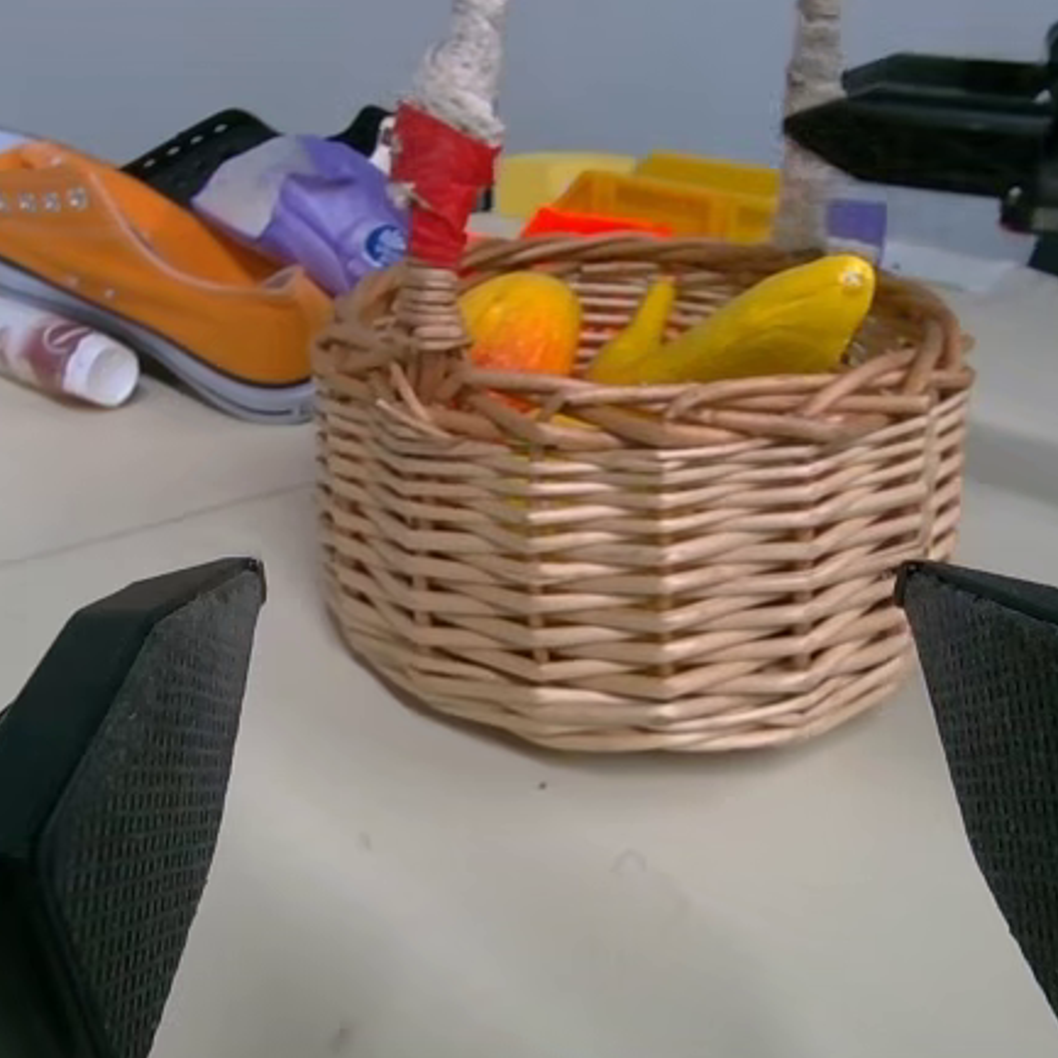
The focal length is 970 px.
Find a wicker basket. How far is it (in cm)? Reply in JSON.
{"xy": [575, 563], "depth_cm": 23.0}
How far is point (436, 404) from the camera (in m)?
0.229
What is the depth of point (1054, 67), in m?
0.285
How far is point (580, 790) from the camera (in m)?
0.251
